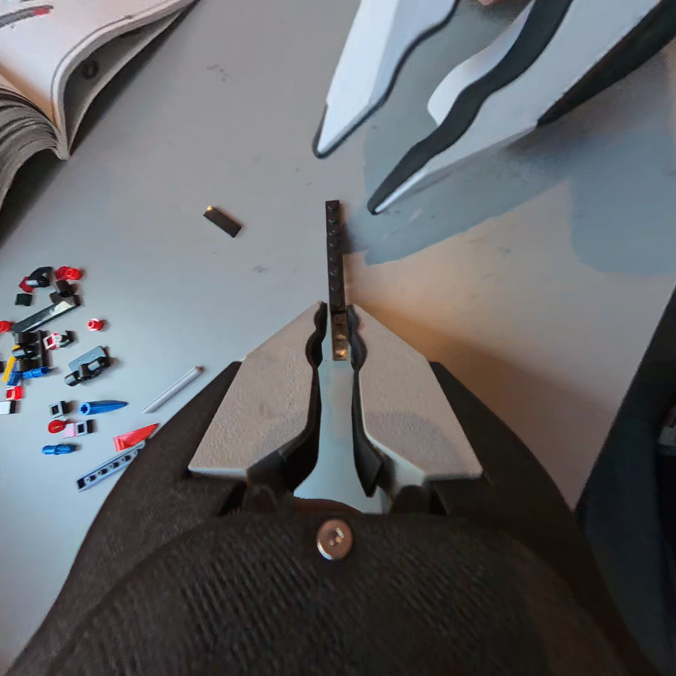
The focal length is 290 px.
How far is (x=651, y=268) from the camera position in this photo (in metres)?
0.133

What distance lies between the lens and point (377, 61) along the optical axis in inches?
3.37

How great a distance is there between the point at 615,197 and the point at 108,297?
0.919ft

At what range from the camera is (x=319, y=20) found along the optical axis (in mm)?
180

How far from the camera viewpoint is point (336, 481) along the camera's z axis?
146mm

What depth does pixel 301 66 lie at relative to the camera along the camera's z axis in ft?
0.584

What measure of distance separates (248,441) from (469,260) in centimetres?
13.3

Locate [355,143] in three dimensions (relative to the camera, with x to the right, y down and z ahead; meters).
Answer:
(0.010, -0.111, 0.166)

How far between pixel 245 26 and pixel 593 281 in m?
0.257

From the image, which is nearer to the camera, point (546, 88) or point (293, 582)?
point (293, 582)

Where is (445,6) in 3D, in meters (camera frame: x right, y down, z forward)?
(0.030, -0.091, 0.079)

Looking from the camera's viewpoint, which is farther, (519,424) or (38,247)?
(38,247)

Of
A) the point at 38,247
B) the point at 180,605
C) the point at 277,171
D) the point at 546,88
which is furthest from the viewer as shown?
the point at 38,247

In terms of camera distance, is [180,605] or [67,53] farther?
[67,53]

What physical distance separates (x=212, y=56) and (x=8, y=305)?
8.30 inches

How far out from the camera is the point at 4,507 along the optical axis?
0.571 feet

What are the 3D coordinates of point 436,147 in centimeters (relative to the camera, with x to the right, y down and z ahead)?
(3.5, -6.8, 10.4)

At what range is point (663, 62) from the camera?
142mm

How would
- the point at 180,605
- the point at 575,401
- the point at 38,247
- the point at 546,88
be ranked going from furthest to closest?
the point at 38,247, the point at 575,401, the point at 546,88, the point at 180,605

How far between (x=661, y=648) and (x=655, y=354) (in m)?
0.180

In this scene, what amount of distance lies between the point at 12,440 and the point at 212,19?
0.298 metres

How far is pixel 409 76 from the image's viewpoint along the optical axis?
165mm

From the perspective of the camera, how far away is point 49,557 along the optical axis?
0.542ft
